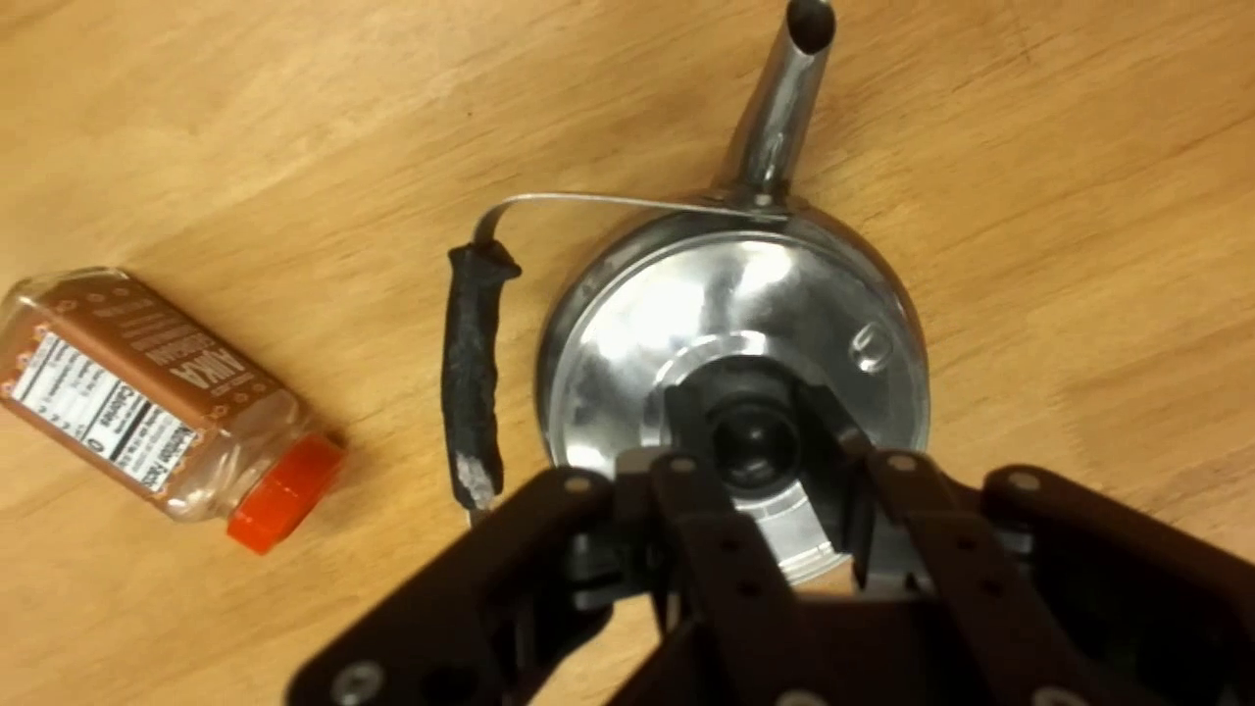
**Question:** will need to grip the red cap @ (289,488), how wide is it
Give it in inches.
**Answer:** 0.7 inches

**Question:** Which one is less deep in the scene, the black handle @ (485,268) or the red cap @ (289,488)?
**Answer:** The black handle

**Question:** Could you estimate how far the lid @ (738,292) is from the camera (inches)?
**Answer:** 6.6 inches

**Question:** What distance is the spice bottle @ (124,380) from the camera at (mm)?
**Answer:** 213 millimetres

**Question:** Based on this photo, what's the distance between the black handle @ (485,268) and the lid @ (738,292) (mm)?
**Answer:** 66 millimetres

